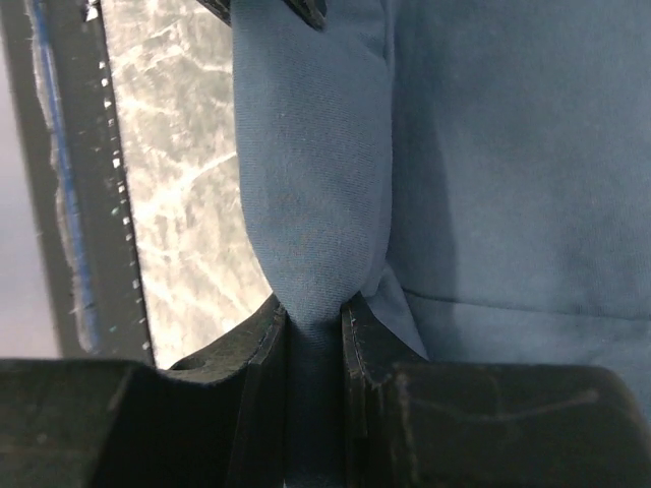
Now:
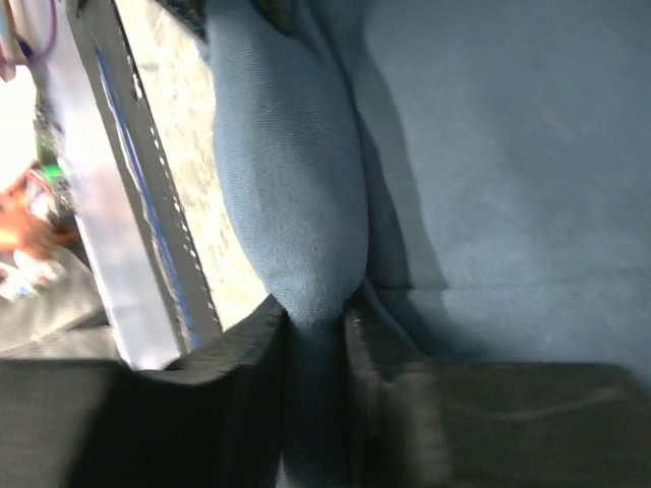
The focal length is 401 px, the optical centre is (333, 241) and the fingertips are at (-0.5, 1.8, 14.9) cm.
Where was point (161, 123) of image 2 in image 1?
[121, 60]
